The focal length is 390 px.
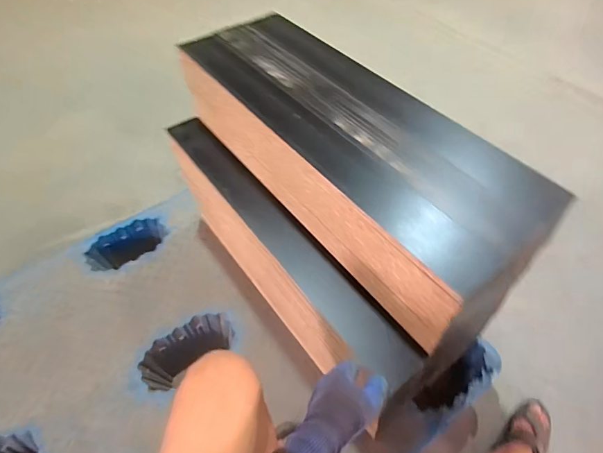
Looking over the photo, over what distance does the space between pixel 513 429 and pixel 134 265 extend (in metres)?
1.051

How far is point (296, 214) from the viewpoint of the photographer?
0.769 meters

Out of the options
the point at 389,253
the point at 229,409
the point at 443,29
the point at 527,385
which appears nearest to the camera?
the point at 229,409

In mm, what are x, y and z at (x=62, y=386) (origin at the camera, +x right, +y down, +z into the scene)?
(-550, 368, 920)

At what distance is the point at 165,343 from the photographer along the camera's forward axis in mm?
998

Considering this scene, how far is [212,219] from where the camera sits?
106.9 centimetres

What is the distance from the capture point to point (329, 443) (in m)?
0.416

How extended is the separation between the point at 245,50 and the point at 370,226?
19.87 inches

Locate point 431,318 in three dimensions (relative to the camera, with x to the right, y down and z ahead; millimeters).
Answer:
(187, 133, 554)

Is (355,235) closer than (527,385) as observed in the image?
Yes

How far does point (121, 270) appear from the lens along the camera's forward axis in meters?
1.101

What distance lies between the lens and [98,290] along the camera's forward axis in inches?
41.97

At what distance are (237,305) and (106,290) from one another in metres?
0.358

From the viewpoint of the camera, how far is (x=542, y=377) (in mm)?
1024

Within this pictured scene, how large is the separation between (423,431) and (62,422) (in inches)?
30.93

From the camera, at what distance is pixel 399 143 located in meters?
0.649

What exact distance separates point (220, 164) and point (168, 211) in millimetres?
401

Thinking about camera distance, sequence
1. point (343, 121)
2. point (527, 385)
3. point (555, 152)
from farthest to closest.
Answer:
point (555, 152) → point (527, 385) → point (343, 121)

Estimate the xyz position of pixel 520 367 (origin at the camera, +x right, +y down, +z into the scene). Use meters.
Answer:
(0.615, 0.395, 1.072)

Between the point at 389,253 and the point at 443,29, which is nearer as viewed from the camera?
the point at 389,253

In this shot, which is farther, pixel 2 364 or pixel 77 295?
pixel 77 295

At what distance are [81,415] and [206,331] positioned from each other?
0.319 m

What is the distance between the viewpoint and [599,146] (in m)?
1.971
